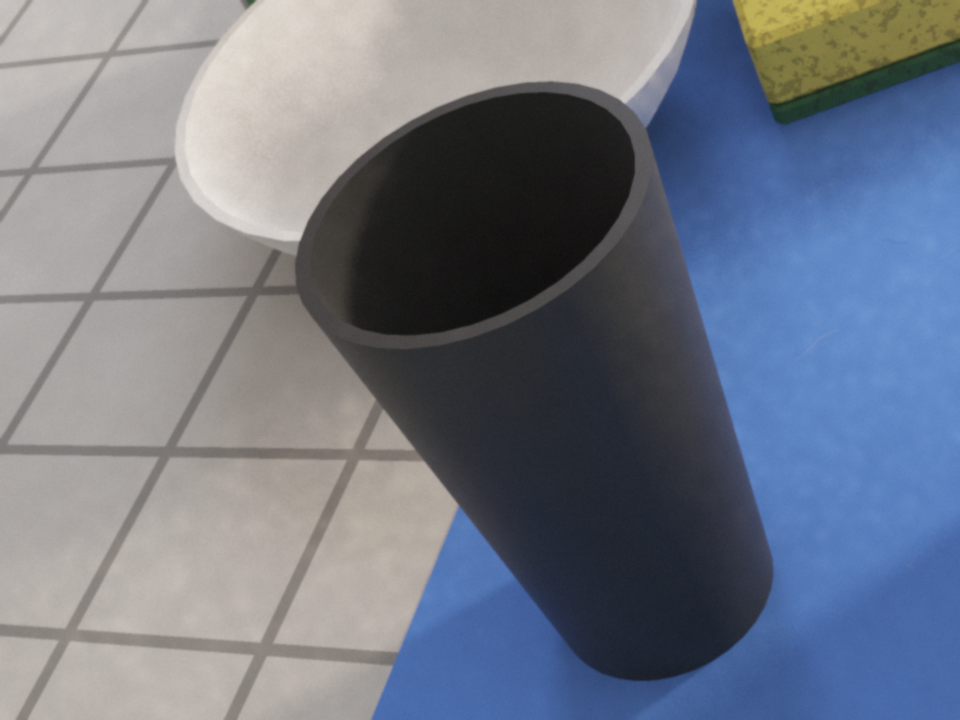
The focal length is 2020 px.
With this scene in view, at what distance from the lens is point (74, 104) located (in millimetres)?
660

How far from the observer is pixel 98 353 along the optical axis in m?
0.558

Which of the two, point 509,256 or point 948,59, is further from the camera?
point 948,59

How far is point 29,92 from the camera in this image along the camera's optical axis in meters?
0.677

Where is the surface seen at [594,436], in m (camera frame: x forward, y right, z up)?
(0.351, 0.020, -0.013)

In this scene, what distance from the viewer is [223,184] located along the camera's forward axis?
535 millimetres

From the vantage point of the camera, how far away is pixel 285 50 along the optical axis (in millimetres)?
574

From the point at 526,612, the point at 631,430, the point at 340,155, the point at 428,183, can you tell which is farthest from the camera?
the point at 340,155

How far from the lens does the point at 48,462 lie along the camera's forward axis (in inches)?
20.98

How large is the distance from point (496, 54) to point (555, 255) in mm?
193

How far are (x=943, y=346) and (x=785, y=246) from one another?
5.6 centimetres

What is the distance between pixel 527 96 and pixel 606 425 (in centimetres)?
6.4

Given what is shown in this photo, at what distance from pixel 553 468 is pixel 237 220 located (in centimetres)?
17.3

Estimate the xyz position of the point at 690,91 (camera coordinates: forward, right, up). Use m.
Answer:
(0.538, 0.056, 0.071)

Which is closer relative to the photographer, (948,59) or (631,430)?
(631,430)

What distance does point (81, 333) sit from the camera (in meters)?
0.568

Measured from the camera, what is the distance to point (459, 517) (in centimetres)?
46.0

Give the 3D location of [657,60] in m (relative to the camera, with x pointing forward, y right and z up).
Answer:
(0.481, 0.042, 0.071)

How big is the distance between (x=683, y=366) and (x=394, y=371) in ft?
0.176

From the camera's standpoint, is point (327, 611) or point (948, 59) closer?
point (327, 611)

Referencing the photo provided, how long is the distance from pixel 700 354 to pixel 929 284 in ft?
0.357

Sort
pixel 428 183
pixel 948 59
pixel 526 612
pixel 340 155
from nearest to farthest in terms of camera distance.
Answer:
1. pixel 428 183
2. pixel 526 612
3. pixel 948 59
4. pixel 340 155

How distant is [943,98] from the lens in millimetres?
497
